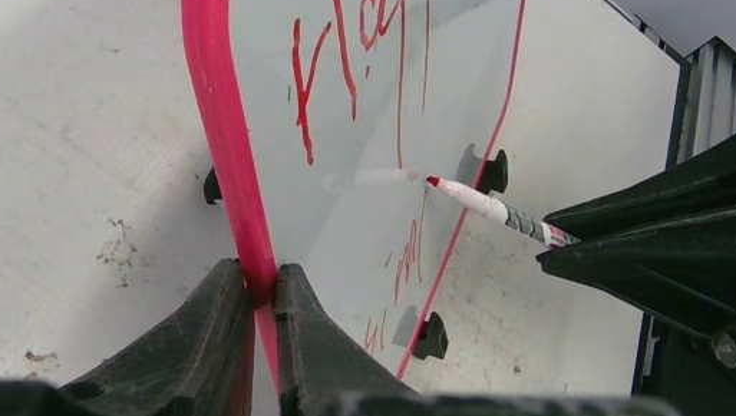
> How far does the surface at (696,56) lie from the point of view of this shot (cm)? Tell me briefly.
In camera coordinates, the surface at (696,56) has a depth of 75.3 centimetres.
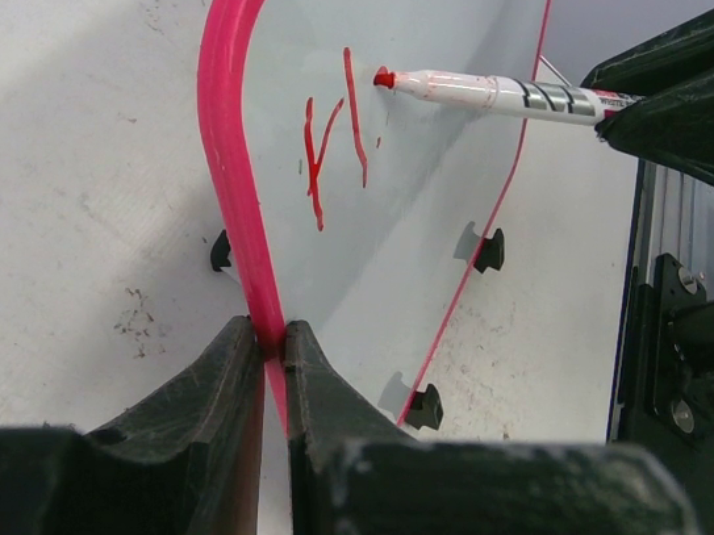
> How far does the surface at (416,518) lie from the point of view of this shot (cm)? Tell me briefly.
In camera coordinates, the surface at (416,518) has a depth of 3.2 centimetres.
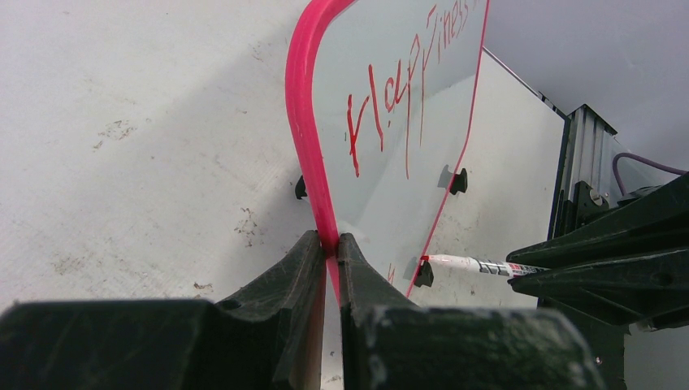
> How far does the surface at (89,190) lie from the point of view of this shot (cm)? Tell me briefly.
In camera coordinates, the surface at (89,190) has a depth of 27.9 centimetres.
